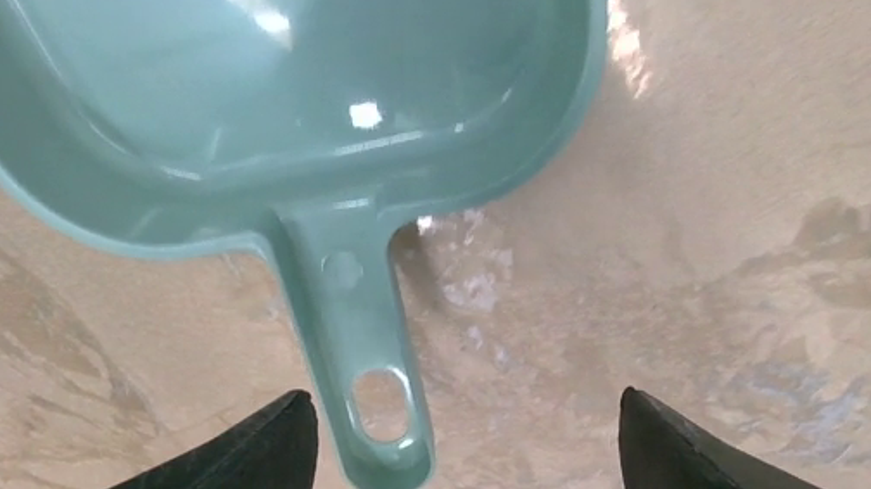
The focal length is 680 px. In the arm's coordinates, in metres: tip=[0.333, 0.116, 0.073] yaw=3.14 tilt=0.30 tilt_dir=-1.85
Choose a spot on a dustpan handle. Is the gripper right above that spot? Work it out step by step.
Dustpan handle: at (330, 256)
Where the gripper would land: (451, 266)
Offset right in the picture ~ -0.030 m
Offset up in the picture ~ 0.020 m
Picture right, in the arm's axes = (cos(yaw), sin(yaw)) = (cos(3.14), sin(3.14)) = (-1.000, 0.002)
Picture up, in the arm's axes = (-sin(yaw), cos(yaw)) = (-0.002, -1.000)
Move = offset right * picture right + offset up * picture up = -0.030 * (-1.000, 0.002) + 0.020 * (-0.002, -1.000) = (0.030, -0.020) m
Goal = tip + move = (0.333, 0.116) + (0.030, -0.020) = (0.363, 0.096) m
Length of the move = sqrt(0.030**2 + (-0.020)**2) = 0.036 m
Lined up (within 0.02 m)? 0.036 >= 0.02, so no
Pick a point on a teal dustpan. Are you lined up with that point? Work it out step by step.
Teal dustpan: at (277, 78)
Where the gripper would land: (451, 266)
Offset right in the picture ~ -0.042 m
Offset up in the picture ~ 0.056 m
Picture right, in the arm's axes = (cos(yaw), sin(yaw)) = (cos(3.14), sin(3.14)) = (-1.000, 0.002)
Picture up, in the arm's axes = (-sin(yaw), cos(yaw)) = (-0.002, -1.000)
Move = offset right * picture right + offset up * picture up = -0.042 * (-1.000, 0.002) + 0.056 * (-0.002, -1.000) = (0.042, -0.056) m
Goal = tip + move = (0.333, 0.116) + (0.042, -0.056) = (0.375, 0.060) m
Length of the move = sqrt(0.042**2 + (-0.056)**2) = 0.070 m
Lined up (within 0.02 m)? 0.070 >= 0.02, so no
